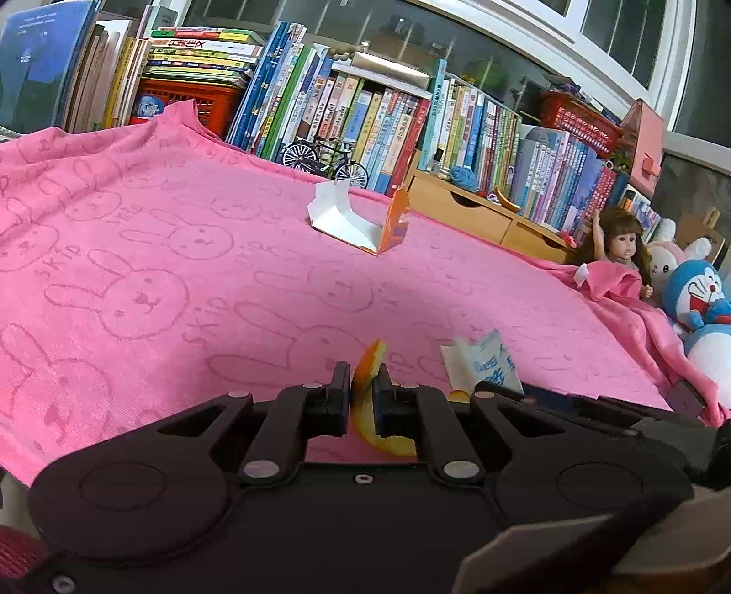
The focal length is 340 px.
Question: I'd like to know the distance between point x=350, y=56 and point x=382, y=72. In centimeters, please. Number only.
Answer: 7.7

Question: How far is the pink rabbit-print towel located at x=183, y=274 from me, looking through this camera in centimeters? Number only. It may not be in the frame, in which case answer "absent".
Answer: 23.2

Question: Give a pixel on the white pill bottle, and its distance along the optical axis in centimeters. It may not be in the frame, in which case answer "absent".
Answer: absent

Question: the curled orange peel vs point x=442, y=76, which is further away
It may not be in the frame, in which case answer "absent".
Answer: point x=442, y=76

